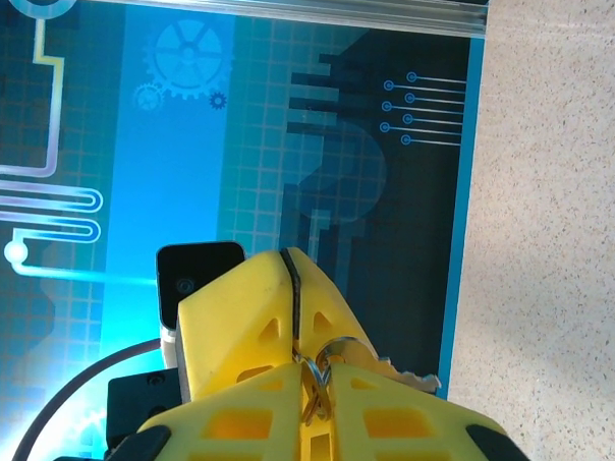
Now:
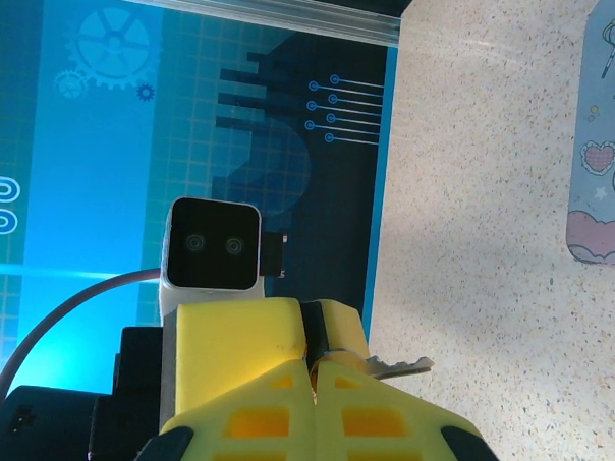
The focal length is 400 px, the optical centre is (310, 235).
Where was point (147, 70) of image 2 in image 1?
[219, 79]
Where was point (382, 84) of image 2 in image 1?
[464, 80]
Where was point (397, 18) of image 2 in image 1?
[483, 6]
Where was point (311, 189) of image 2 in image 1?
[386, 195]
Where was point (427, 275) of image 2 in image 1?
[528, 294]
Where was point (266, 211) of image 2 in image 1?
[339, 218]
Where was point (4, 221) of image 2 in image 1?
[89, 230]
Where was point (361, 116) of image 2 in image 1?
[441, 115]
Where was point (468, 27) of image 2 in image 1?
[584, 4]
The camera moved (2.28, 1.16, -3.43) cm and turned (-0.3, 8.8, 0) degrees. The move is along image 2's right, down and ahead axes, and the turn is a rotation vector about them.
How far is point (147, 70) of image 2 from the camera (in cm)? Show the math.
Same point in image 1: (219, 79)
Lens distortion: small
With the camera's turn undone = (219, 79) rotated by (0.3, -8.8, 0) degrees = (151, 69)
Parallax in x = 151 - 147 = 4 px, too small to triangulate
Depth ~ 69.2 cm
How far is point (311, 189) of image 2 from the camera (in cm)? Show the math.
Same point in image 1: (386, 195)
Lens distortion: small
With the camera's turn undone = (386, 195) rotated by (0.3, -8.8, 0) degrees = (324, 194)
Parallax in x = 324 - 311 = 13 px
Pixels from centre = 324 - 310 = 14 px
Depth = (focal length * move right - pixels from centre * move ahead) / parallax = (400 * 2.28 - 14 * (-3.43)) / 13 = (912 - (-48.02)) / 13 = 960.02 / 13 = 73.8 cm
